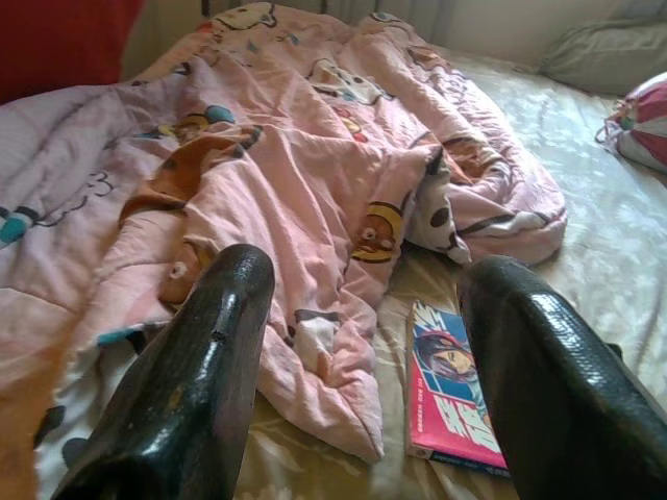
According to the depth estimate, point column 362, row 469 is 0.301 m from the camera.
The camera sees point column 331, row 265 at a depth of 0.402 m.
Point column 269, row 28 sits 1.023 m from the camera.
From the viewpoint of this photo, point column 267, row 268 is 0.100 m away.
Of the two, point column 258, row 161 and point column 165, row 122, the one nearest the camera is point column 258, row 161.
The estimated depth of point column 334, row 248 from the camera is 0.419 m.
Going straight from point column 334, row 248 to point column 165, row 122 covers 0.356 m.
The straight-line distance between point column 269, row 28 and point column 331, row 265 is 0.849 m.
